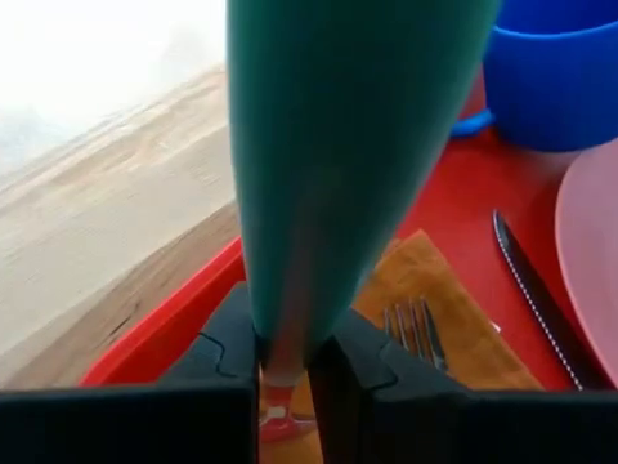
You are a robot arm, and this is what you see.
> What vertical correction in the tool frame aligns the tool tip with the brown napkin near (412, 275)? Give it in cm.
down: 2.9 centimeters
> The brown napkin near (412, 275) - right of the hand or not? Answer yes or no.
yes
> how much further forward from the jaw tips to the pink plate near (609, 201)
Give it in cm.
14.9 centimeters
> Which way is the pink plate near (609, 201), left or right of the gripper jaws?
right
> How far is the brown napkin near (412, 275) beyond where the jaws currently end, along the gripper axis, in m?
0.081 meters
